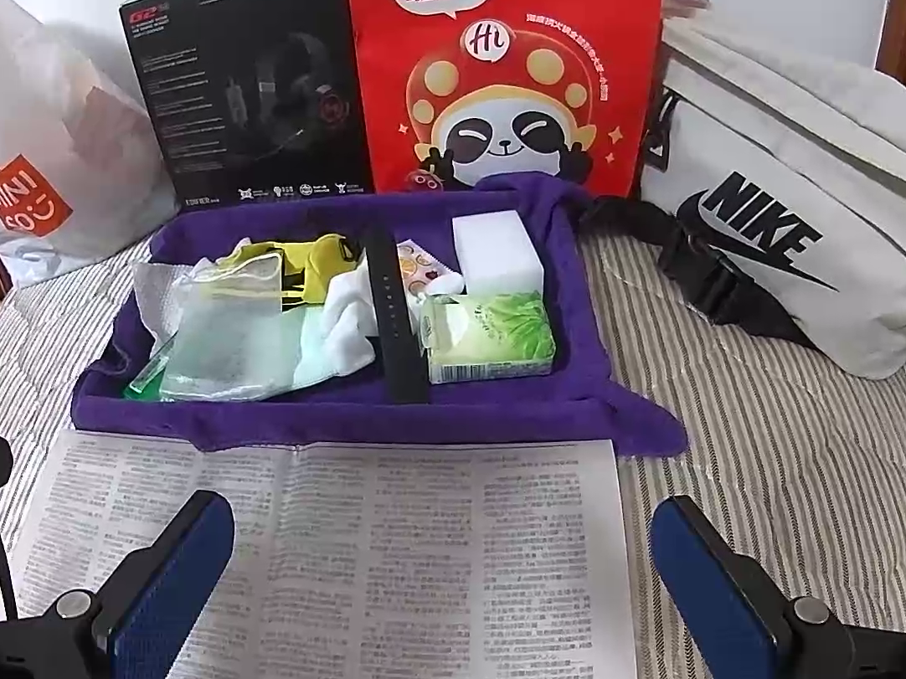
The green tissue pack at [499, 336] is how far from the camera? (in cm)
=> 29.8cm
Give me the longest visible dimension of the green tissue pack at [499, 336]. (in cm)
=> 7.7cm
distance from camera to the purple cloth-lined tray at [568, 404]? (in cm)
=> 26.2cm
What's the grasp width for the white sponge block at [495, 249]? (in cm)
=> 5.4cm
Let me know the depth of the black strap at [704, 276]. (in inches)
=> 13.3in
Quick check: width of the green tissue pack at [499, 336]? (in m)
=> 0.051m
